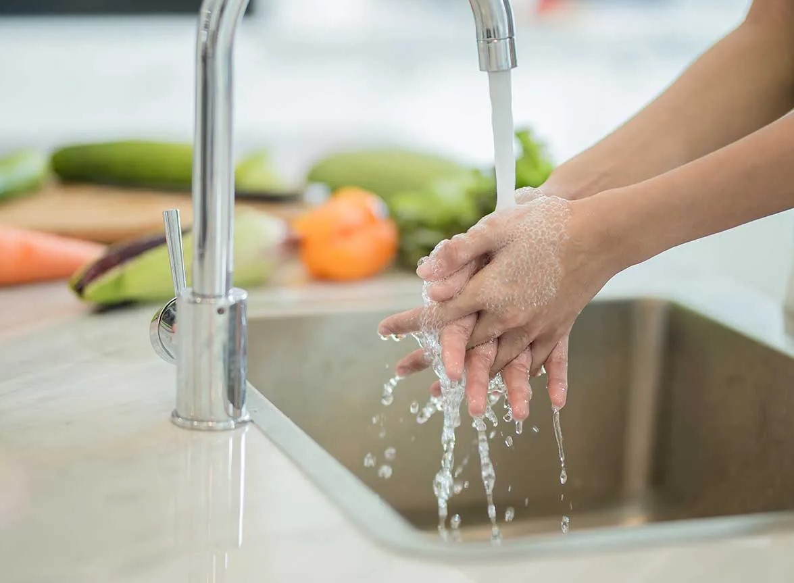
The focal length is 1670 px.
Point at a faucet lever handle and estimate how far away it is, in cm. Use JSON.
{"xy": [175, 248], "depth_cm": 117.5}
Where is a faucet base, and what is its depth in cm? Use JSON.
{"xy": [211, 361], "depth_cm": 114.0}
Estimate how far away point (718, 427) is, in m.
1.425
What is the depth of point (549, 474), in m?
1.456
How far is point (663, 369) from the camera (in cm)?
150.3
